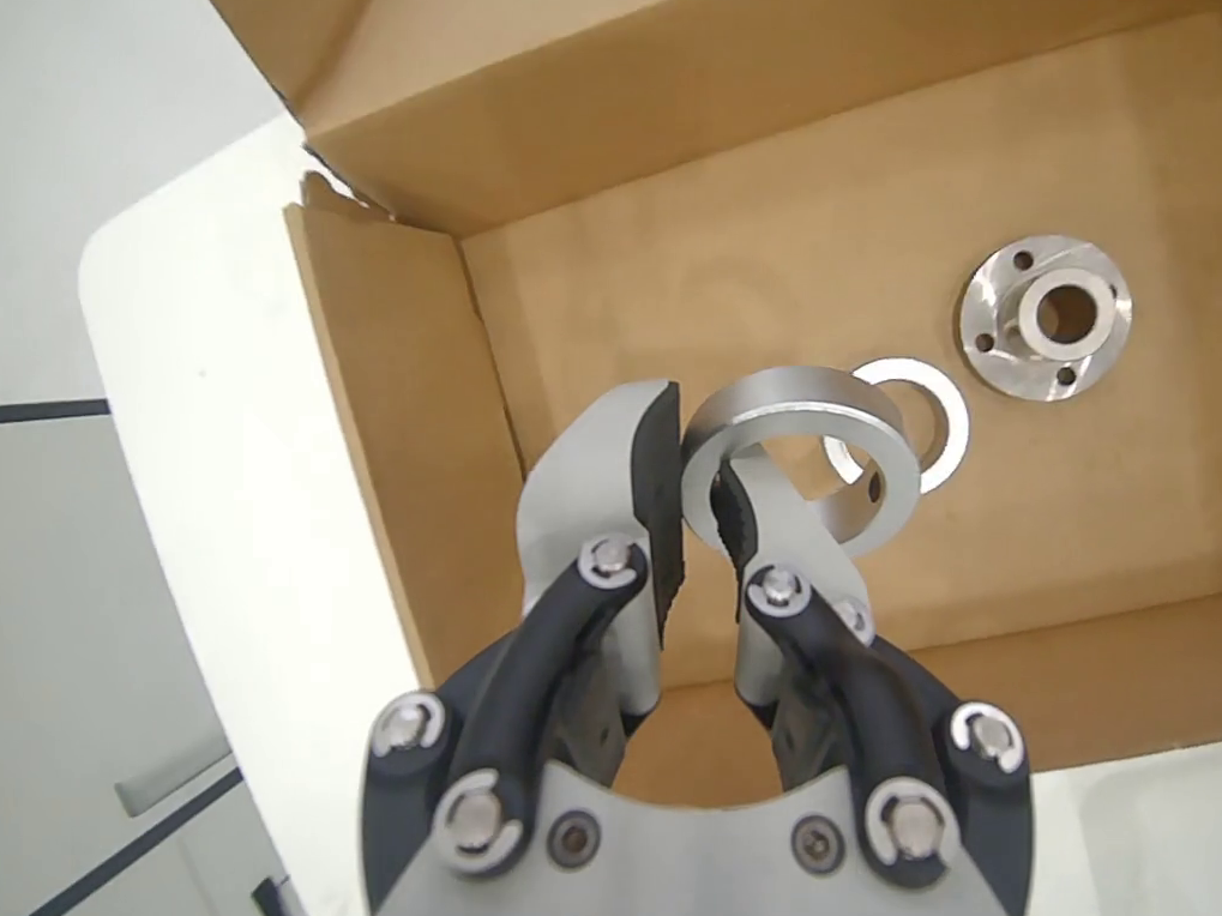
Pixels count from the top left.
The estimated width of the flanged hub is 5.8 centimetres.
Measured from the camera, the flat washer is 19.4 centimetres away.
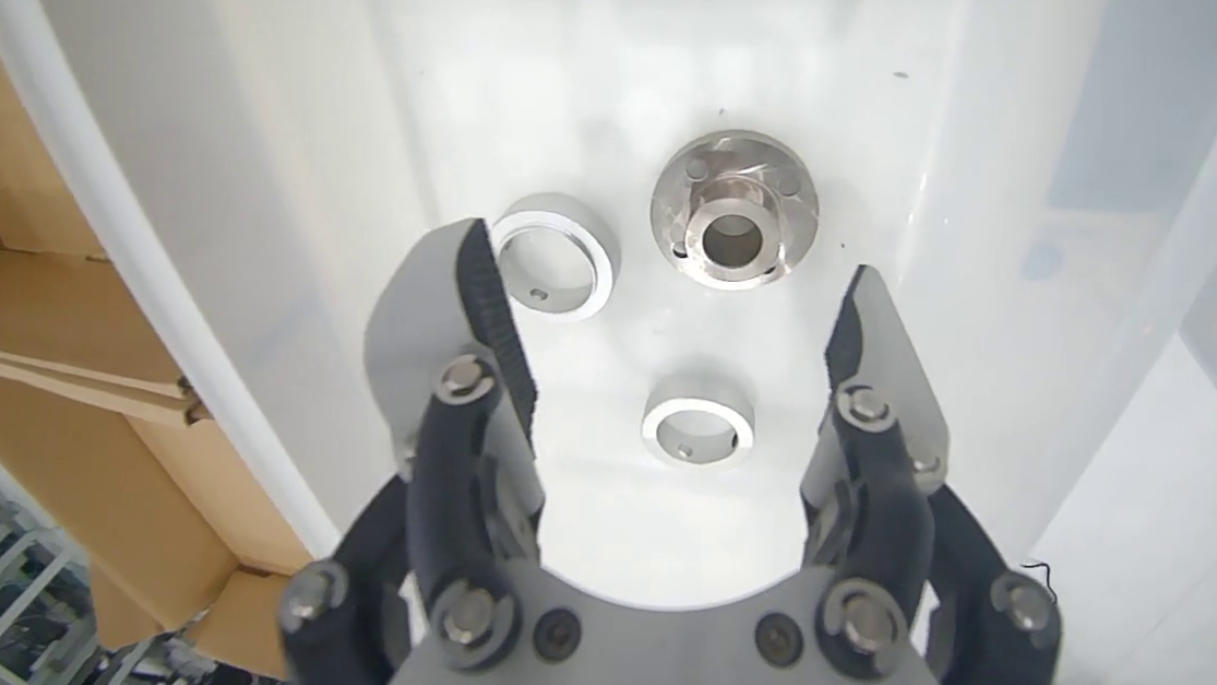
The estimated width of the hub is 5.1 centimetres.
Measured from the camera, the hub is 16.1 centimetres away.
